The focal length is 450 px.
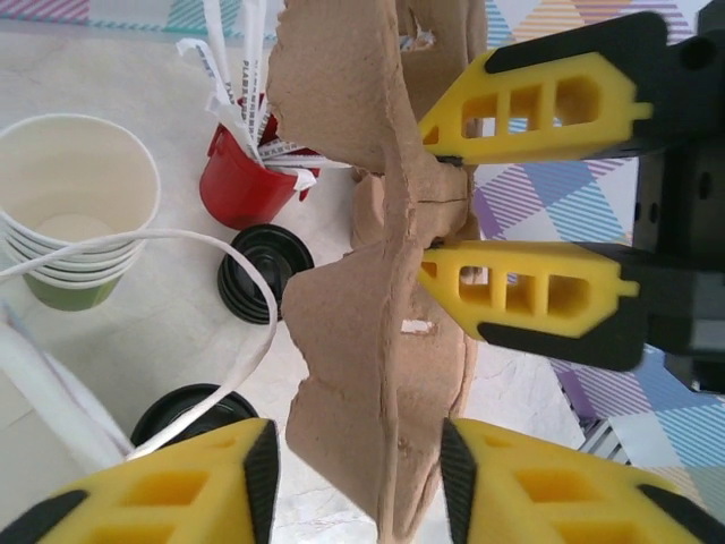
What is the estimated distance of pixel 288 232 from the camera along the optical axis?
1.473ft

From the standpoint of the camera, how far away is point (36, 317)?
363mm

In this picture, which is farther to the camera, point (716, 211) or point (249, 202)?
point (249, 202)

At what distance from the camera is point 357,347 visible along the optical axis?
0.353ft

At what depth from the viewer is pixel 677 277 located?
93mm

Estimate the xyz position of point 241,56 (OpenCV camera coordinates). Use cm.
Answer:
(-15.2, -29.0, 58.9)

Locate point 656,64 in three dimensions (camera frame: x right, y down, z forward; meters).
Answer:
(0.062, -0.044, 0.092)

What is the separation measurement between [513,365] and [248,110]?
0.498m

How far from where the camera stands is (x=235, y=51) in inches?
23.09

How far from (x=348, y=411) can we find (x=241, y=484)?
5.4 centimetres

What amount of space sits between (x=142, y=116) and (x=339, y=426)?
472mm

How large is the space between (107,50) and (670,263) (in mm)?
569

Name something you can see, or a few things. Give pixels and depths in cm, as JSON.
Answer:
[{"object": "glossy red cup", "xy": [232, 187], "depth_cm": 43.3}]

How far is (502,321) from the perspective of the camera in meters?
0.117

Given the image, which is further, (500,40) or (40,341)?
(500,40)

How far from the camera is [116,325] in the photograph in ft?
1.287

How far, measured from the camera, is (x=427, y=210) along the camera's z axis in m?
0.111

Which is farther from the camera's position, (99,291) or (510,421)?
(510,421)
